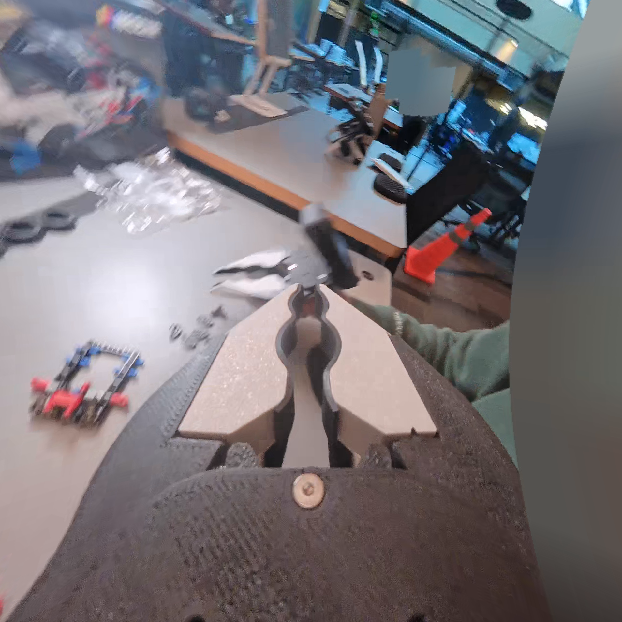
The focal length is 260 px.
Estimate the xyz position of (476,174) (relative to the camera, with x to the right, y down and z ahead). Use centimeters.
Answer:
(59.4, -48.9, 94.3)

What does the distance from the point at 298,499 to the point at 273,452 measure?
0.933ft

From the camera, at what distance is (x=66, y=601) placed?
1.49 inches

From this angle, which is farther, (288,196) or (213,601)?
(288,196)

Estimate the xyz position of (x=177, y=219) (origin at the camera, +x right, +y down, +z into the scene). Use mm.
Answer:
(-257, -176, 506)

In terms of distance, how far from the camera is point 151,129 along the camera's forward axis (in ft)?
1.764

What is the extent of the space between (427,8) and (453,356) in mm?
6066

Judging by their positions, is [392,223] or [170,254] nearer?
[170,254]

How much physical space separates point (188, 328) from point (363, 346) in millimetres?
335

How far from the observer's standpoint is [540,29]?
3869 millimetres

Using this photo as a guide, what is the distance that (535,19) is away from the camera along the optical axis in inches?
150.75

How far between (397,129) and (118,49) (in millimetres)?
2516

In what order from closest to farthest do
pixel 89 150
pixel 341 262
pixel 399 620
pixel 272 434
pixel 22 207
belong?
pixel 399 620
pixel 272 434
pixel 341 262
pixel 22 207
pixel 89 150

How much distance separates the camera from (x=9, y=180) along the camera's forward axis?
1.346 ft

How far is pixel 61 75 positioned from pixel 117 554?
617 millimetres

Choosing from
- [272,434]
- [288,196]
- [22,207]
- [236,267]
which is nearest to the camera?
[272,434]

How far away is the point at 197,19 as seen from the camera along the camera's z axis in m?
2.427

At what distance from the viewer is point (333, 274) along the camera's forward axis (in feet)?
1.075

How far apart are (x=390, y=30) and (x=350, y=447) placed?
6567mm

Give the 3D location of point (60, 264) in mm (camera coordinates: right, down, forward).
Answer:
(-342, -63, 357)

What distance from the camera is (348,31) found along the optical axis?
4.887m

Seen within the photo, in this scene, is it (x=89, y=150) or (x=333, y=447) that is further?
(x=89, y=150)

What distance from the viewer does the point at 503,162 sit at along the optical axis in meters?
3.041
